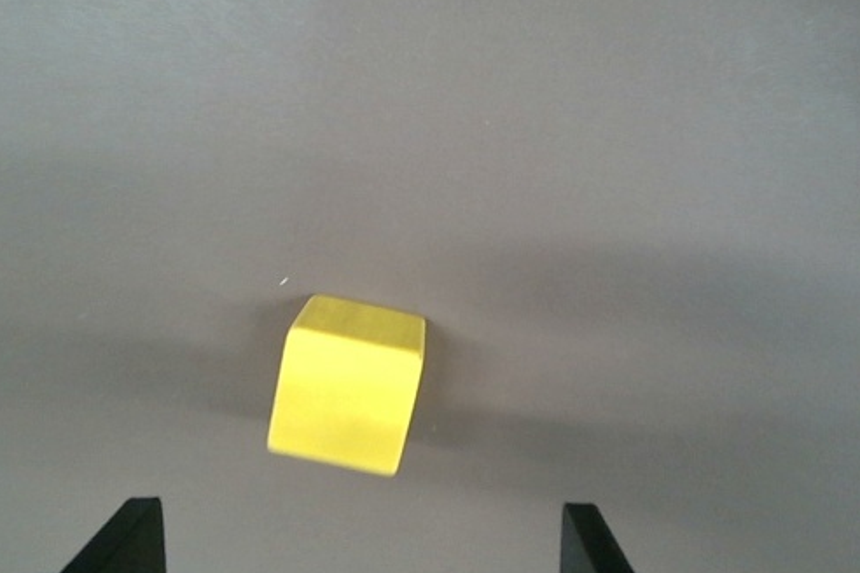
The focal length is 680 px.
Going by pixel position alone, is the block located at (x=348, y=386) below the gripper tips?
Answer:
no
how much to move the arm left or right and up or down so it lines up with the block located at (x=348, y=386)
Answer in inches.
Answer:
0.5 left, then 0.4 up
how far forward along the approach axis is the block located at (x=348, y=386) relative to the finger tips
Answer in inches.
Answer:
3.1
